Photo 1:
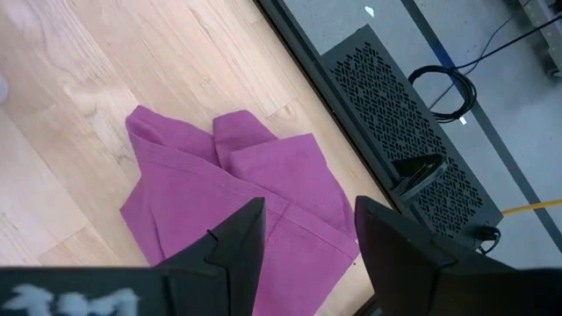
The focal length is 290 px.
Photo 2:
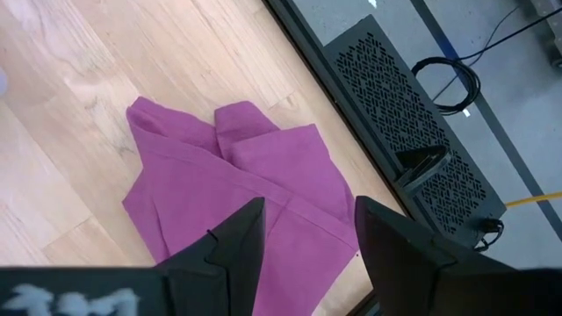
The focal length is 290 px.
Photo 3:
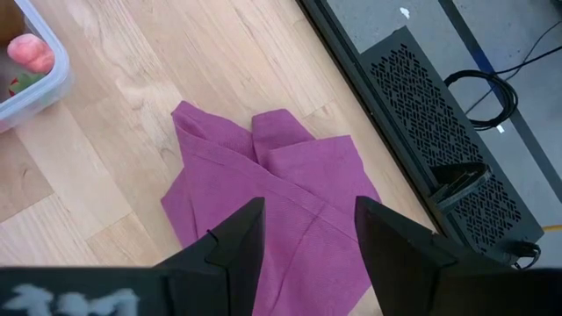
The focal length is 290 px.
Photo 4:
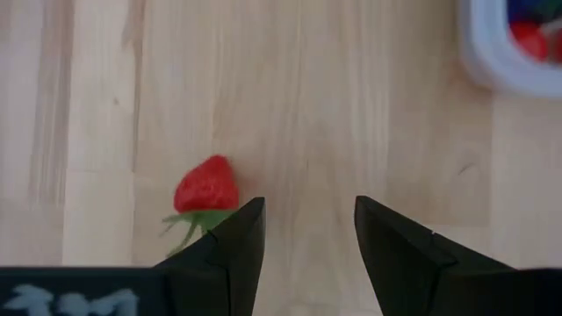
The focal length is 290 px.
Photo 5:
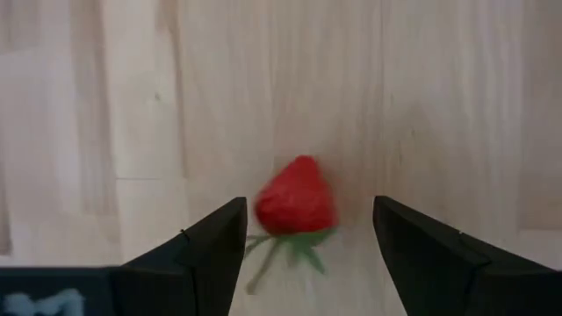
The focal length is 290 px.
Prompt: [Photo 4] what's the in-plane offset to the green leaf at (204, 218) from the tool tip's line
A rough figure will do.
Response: 5 cm left, then 2 cm down

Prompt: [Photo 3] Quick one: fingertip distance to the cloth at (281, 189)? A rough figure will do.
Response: approximately 14 cm

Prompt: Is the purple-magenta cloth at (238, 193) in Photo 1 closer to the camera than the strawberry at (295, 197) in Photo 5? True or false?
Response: false

